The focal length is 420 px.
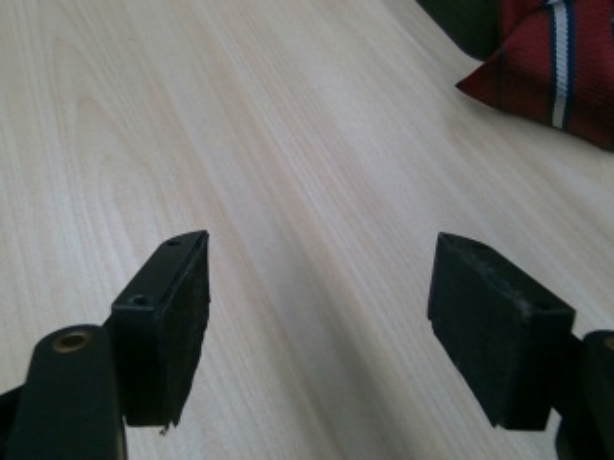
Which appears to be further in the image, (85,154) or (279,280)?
(85,154)

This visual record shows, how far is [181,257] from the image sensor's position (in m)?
0.085

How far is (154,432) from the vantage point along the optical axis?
0.140m

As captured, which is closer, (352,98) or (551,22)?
(551,22)

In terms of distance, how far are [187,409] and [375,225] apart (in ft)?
0.313

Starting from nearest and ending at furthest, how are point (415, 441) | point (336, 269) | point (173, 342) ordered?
1. point (173, 342)
2. point (415, 441)
3. point (336, 269)

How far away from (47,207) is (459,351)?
0.552ft

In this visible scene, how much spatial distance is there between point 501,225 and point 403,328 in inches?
2.14

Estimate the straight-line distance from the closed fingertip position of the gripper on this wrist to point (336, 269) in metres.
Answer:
0.046

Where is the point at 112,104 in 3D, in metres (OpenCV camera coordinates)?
(-0.090, -0.058, 0.187)

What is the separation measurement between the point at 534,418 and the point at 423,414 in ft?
0.231

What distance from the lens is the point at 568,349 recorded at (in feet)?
0.231

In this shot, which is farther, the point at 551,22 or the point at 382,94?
the point at 382,94

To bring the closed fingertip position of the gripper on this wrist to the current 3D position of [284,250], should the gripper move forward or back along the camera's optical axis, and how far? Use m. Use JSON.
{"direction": "forward", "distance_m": 0.047}

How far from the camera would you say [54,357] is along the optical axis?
0.060m

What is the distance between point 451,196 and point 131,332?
0.133m

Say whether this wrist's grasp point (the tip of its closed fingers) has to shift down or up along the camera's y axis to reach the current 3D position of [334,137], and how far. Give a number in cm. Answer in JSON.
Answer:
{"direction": "up", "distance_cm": 4.5}

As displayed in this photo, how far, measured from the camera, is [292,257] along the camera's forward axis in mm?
159

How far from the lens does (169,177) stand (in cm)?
17.2

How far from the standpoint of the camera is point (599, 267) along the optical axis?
0.154 meters

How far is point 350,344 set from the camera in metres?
0.148

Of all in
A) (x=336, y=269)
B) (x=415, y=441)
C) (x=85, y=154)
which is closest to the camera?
(x=415, y=441)

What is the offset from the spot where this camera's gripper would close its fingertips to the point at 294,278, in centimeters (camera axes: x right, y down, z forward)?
(-0.6, 1.2, 4.4)

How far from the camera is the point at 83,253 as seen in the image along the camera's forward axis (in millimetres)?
163

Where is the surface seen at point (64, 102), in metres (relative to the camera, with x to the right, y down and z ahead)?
(-0.115, -0.060, 0.188)

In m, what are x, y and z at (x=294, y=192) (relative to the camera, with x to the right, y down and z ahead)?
(-0.005, -0.015, 0.168)

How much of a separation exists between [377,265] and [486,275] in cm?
7.7
